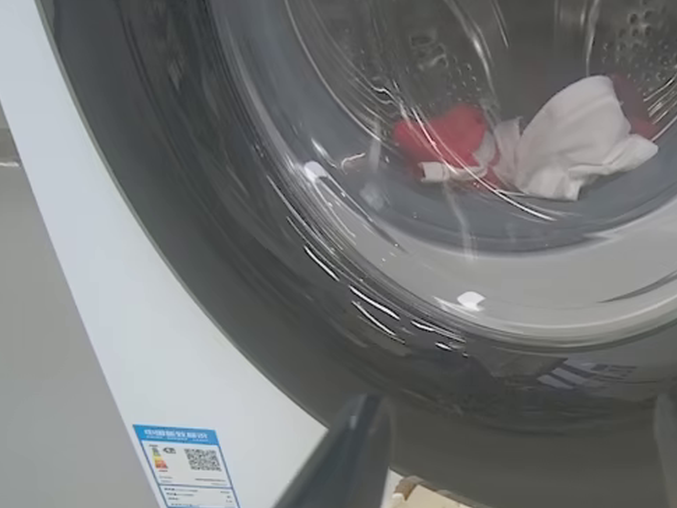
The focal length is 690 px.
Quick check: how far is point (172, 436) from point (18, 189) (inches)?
Roughly 32.7 in in a straight line.
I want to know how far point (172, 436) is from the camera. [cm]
It's 60.3 cm away.
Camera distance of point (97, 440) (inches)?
It's 31.2 in away.
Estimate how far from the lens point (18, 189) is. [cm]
129.8 cm.
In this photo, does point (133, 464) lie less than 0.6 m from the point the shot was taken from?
no
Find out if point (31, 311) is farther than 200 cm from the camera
no
